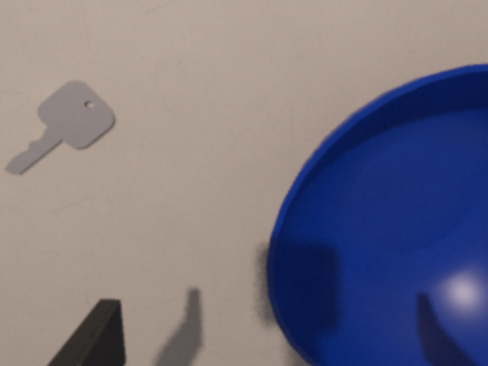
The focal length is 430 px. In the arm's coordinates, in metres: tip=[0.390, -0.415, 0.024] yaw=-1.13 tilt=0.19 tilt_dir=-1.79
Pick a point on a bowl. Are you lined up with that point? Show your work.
Bowl: at (452, 225)
Spot straight below the gripper: (286, 212)
Gap right in the picture ≈ 0.108 m
Gap up in the picture ≈ -0.045 m
Picture right, in the arm's axes = (cos(yaw), sin(yaw)) = (cos(-1.13), sin(-1.13)) = (0.427, -0.904)
Picture up, in the arm's axes = (-sin(yaw), cos(yaw)) = (0.904, 0.427)
Move = gap right * picture right + gap up * picture up = 0.108 * (0.427, -0.904) + (-0.045) * (0.904, 0.427) = (0.005, -0.117) m
Target = tip + move = (0.390, -0.415) + (0.005, -0.117) = (0.395, -0.532) m
Length of the move = sqrt(0.005^2 + (-0.117)^2) = 0.117 m
Lined up (within 0.02 m)? 0.117 >= 0.02, so no
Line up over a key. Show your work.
Key: at (67, 122)
Spot straight below the gripper: (286, 212)
Gap right in the picture ≈ -0.097 m
Gap up in the picture ≈ 0.025 m
Picture right, in the arm's axes = (cos(yaw), sin(yaw)) = (cos(-1.13), sin(-1.13)) = (0.427, -0.904)
Picture up, in the arm's axes = (-sin(yaw), cos(yaw)) = (0.904, 0.427)
Move = gap right * picture right + gap up * picture up = -0.097 * (0.427, -0.904) + 0.025 * (0.904, 0.427) = (-0.019, 0.098) m
Target = tip + move = (0.390, -0.415) + (-0.019, 0.098) = (0.371, -0.317) m
Length of the move = sqrt((-0.019)^2 + 0.098^2) = 0.100 m
Lined up already (within 0.02 m)? 0.100 >= 0.02, so no
